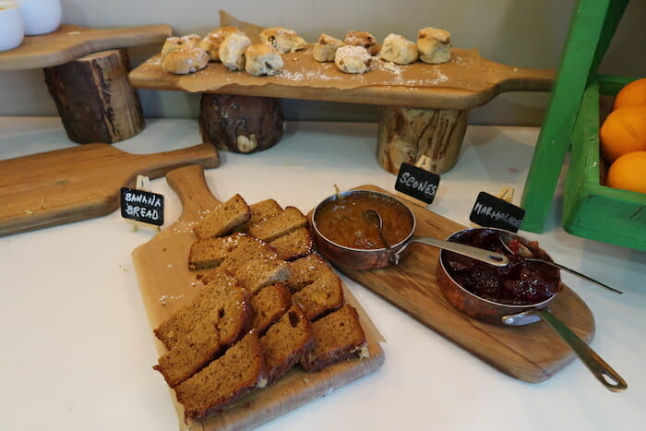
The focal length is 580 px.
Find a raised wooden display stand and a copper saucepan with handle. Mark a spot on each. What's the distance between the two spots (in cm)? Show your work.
Raised wooden display stand: pixel (399, 96), depth ≈ 76.4 cm
Copper saucepan with handle: pixel (376, 247), depth ≈ 65.7 cm
Gap across the image ≈ 19.7 cm
Depth gap = 76.4 − 65.7 = 10.7 cm
Distance = √(gap across the image² + depth gap²) = √(19.7² + 10.7²) = 22.4 cm
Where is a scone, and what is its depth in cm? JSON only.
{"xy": [282, 39], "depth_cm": 86.9}
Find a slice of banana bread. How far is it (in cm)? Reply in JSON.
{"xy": [208, 335], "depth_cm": 57.4}
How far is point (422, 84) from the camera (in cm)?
77.2
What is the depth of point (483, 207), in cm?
70.4
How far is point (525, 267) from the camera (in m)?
0.59
